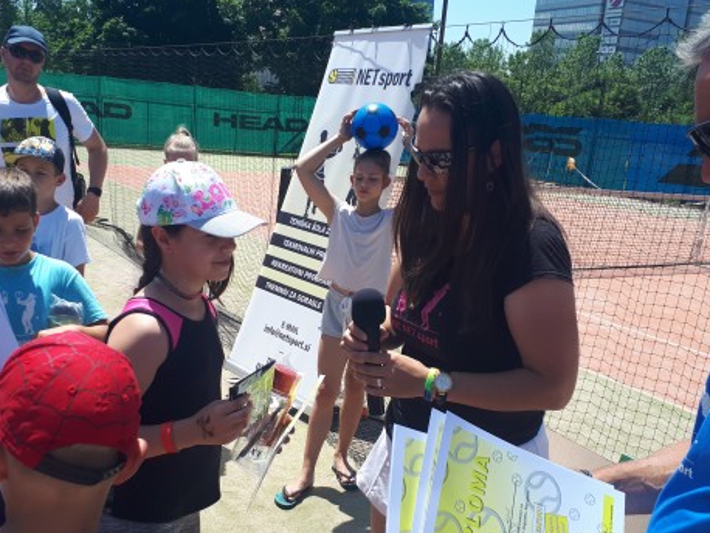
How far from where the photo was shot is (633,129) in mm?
28050

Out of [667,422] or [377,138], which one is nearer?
[377,138]

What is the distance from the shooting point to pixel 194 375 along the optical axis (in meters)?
2.10

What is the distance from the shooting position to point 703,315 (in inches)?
425

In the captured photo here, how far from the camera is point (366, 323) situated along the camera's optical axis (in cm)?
219

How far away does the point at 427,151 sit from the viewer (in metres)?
2.24

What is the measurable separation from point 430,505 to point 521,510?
0.73 feet

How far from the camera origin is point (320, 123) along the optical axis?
5.66 metres

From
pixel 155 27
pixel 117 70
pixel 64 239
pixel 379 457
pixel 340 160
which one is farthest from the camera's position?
pixel 155 27

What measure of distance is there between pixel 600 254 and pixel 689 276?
6.83 ft

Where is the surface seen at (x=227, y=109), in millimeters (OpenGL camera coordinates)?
(-5089, 6229, -28648)

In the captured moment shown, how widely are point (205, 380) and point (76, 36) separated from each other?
43.6 meters

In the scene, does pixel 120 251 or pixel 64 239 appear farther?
pixel 120 251

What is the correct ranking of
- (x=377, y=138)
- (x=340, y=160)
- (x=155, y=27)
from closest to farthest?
(x=377, y=138)
(x=340, y=160)
(x=155, y=27)

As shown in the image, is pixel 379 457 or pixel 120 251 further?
pixel 120 251

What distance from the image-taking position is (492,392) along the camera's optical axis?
81.9 inches

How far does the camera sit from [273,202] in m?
16.4

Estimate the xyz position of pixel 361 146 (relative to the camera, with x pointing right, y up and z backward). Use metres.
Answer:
(0.04, 0.75, -4.56)

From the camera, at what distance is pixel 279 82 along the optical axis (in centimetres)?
3010

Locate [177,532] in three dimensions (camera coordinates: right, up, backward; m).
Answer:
(-0.56, -0.84, -2.20)

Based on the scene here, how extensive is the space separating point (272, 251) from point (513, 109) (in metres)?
3.87

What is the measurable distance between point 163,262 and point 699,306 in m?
11.0

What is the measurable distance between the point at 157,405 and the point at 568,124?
27.8m
